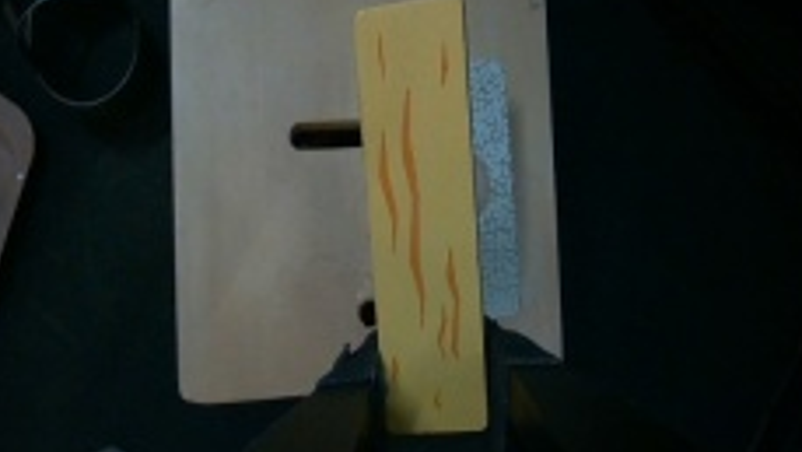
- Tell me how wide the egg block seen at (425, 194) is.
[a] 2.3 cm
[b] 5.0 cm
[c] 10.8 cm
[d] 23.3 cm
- a
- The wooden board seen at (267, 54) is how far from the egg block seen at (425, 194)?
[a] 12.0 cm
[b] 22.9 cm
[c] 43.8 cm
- a
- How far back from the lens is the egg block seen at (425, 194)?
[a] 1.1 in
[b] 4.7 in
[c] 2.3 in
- b
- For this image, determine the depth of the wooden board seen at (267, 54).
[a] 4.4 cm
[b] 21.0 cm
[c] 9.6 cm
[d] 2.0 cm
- b
